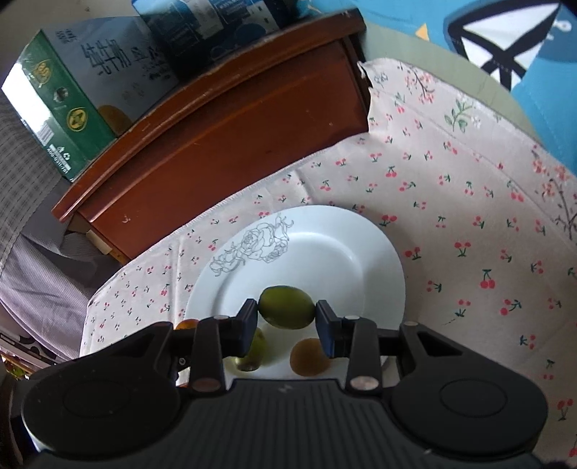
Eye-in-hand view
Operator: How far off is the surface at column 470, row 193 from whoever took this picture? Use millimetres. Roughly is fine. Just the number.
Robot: 196
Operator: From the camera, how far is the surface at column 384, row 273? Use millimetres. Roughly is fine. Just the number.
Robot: 191
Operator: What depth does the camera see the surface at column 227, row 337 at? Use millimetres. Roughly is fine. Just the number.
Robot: 94
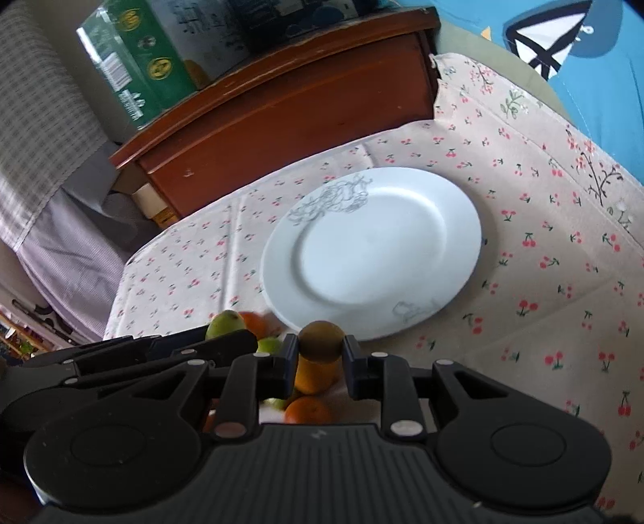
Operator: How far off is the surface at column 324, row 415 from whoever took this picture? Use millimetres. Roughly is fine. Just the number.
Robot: 172
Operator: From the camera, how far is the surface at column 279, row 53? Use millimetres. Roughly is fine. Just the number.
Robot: 278
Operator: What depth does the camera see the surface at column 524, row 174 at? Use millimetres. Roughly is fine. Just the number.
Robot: 232
